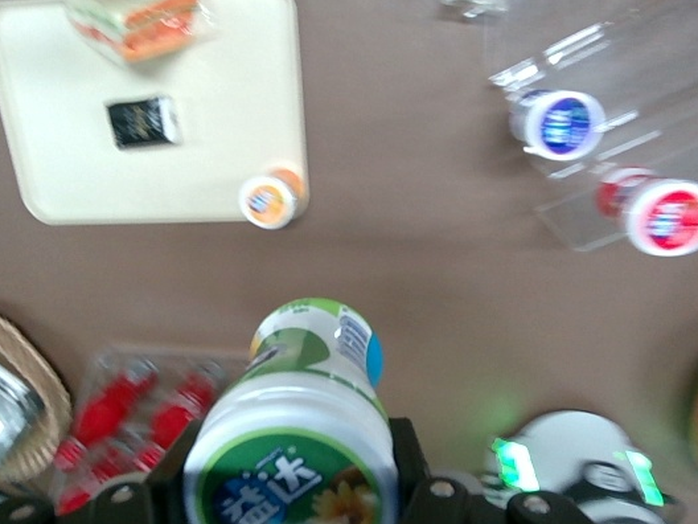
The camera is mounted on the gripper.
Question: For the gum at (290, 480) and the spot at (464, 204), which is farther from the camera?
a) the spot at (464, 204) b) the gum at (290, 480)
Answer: a

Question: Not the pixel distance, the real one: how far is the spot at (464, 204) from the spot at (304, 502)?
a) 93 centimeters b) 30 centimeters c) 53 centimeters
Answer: c

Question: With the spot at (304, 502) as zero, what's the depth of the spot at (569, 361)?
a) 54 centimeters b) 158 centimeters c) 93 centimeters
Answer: a

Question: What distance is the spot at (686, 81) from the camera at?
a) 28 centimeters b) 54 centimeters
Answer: b

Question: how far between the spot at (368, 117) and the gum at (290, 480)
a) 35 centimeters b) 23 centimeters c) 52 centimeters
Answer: c

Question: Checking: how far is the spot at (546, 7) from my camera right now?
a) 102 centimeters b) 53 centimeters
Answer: b

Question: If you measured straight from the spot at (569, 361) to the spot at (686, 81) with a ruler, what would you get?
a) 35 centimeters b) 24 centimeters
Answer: a

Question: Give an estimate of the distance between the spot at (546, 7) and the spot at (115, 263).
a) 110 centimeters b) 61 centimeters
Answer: b

